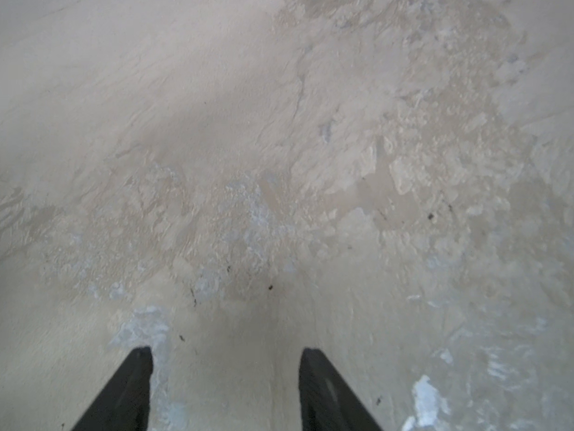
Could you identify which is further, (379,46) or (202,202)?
(379,46)

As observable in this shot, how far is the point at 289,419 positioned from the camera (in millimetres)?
141

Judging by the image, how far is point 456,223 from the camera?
16.0 centimetres

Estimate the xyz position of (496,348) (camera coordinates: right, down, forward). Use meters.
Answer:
(0.081, 0.049, 0.148)

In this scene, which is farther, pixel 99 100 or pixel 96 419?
pixel 99 100

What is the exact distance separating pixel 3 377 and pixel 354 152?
0.215 m

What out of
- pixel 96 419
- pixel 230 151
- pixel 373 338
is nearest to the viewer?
pixel 96 419

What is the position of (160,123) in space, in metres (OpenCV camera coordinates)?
(-0.078, -0.053, 0.177)

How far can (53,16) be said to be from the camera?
0.203m

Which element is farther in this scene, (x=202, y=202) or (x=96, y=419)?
(x=202, y=202)

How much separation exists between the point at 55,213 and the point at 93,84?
0.086m

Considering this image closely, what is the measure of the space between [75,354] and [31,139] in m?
0.134

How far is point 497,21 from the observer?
0.609ft

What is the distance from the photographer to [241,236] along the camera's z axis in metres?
0.160

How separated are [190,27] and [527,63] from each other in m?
0.189

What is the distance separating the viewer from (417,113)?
0.174m

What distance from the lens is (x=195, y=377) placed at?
0.473 feet

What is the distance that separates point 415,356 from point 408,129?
3.89 inches

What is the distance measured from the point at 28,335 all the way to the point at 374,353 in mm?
174

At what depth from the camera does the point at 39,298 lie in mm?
153

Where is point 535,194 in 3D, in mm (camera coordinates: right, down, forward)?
(107, -10, 163)

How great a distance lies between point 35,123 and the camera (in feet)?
0.590

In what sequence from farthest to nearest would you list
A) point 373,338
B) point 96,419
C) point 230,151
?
1. point 230,151
2. point 373,338
3. point 96,419
